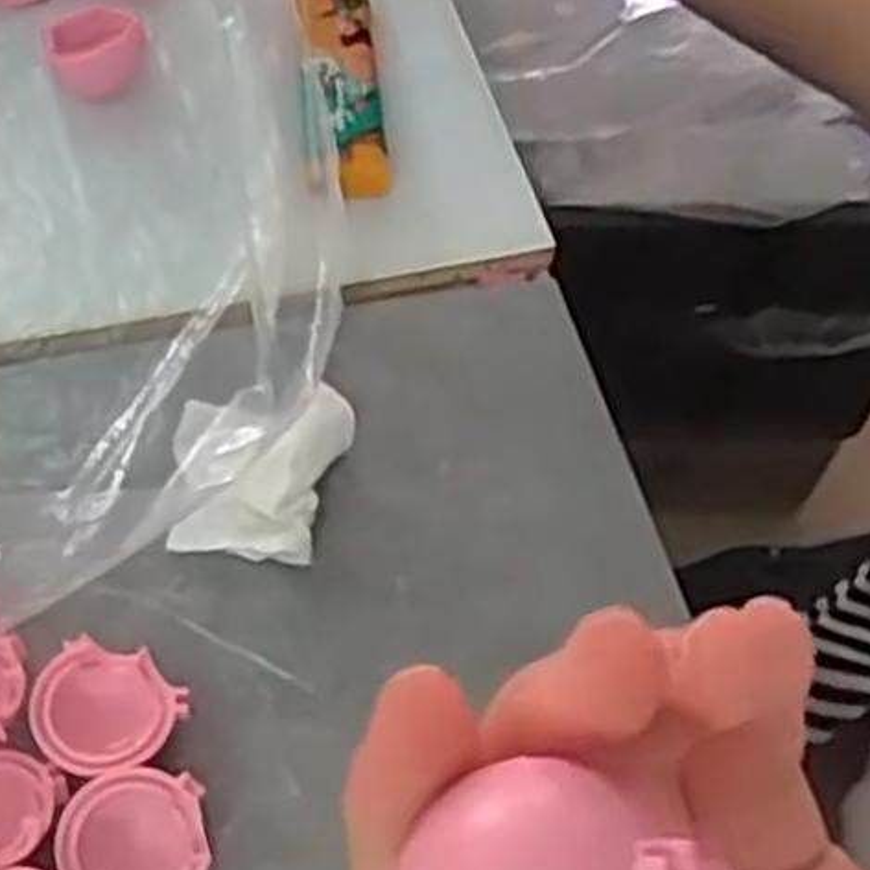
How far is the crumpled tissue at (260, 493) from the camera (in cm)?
32.1
